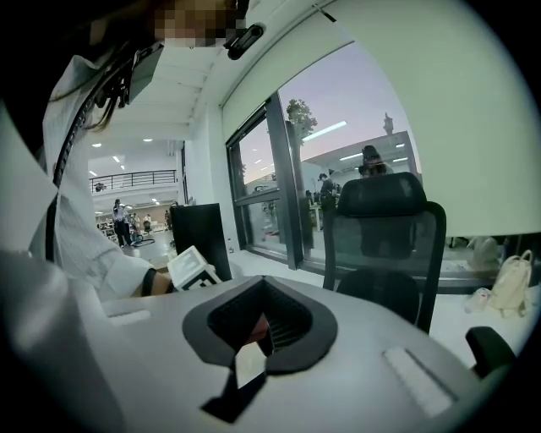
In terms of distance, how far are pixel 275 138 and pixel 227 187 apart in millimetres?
948

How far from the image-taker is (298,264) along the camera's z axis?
104.1 centimetres

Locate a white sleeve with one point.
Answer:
[85,245]

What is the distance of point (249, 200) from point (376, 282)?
1.31 metres

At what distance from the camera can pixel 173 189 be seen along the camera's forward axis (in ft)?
20.60

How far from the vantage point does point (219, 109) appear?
5.114 feet

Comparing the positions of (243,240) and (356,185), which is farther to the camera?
(243,240)

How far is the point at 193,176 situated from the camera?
2.37 metres

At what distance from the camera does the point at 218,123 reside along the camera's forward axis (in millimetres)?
1564

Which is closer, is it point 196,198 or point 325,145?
point 325,145

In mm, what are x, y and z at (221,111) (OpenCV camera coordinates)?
(-728, -1553, 1575)

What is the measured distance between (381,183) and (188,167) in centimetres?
344.9

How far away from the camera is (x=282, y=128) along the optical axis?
958 millimetres

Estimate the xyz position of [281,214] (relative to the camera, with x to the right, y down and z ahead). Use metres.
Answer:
(0.118, 0.012, 1.236)

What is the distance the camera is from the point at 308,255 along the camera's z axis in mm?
1077

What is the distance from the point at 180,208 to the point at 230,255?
3.122 feet

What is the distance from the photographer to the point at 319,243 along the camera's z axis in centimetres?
99.6

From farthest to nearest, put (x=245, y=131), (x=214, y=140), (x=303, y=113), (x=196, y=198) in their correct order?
(x=196, y=198) → (x=214, y=140) → (x=245, y=131) → (x=303, y=113)
